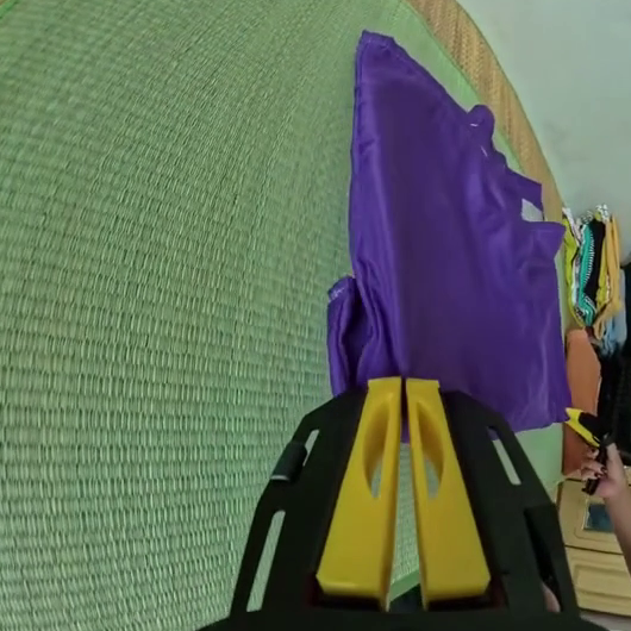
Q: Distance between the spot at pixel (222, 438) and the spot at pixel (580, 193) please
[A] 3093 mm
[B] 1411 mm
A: B
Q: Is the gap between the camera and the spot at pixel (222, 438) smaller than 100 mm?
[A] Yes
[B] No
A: B
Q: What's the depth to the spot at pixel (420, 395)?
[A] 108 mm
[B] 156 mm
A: A
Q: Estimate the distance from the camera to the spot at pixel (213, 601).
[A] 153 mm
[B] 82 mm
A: A
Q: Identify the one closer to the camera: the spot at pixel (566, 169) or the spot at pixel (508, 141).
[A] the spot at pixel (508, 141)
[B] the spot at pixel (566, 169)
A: A
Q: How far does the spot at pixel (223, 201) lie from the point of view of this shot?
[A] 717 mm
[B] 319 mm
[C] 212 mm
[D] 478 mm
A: C
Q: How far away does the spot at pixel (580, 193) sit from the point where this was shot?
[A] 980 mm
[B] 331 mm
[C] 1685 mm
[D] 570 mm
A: A
